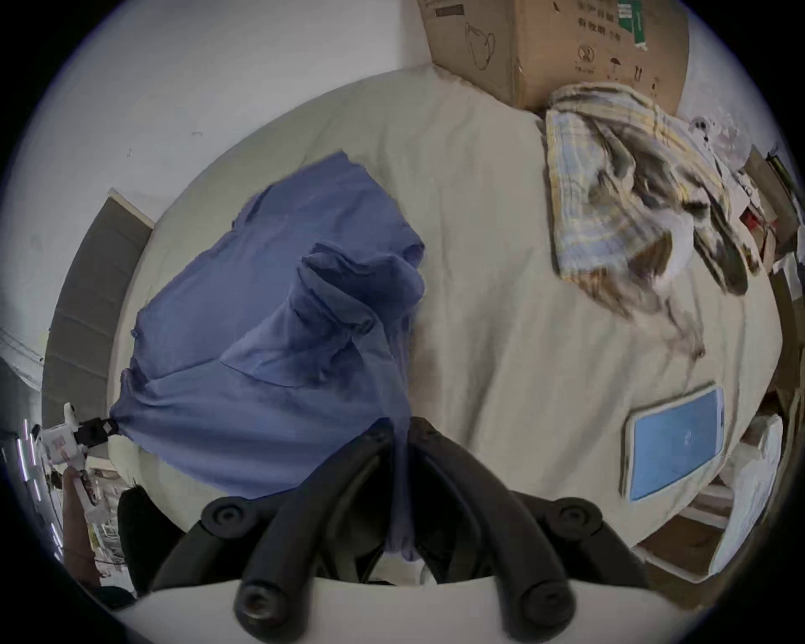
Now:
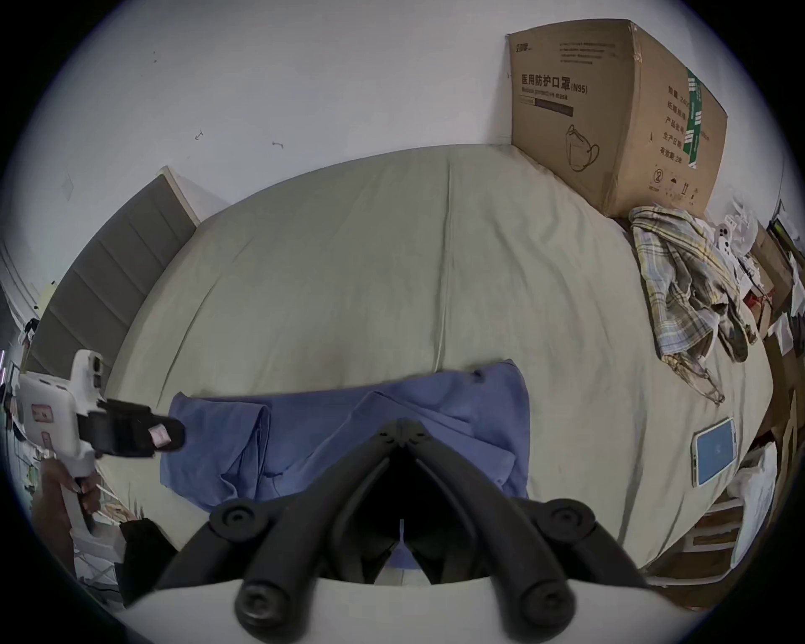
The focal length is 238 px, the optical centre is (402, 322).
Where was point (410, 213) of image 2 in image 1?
[279, 165]
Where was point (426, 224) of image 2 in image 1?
[285, 171]
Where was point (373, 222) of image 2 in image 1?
[250, 184]
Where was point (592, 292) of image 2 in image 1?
[441, 191]
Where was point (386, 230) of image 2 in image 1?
[254, 190]
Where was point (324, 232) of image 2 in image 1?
[217, 207]
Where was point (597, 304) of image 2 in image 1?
[442, 206]
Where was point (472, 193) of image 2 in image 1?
[346, 123]
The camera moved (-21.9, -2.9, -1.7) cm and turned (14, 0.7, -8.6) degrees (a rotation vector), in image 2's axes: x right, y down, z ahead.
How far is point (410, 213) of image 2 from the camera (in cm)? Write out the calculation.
Match in image 1: (279, 165)
Lens distortion: too large to triangulate
Depth ≈ 43.8 cm
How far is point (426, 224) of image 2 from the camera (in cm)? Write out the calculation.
Match in image 1: (285, 171)
Lens distortion: too large to triangulate
Depth ≈ 40.8 cm
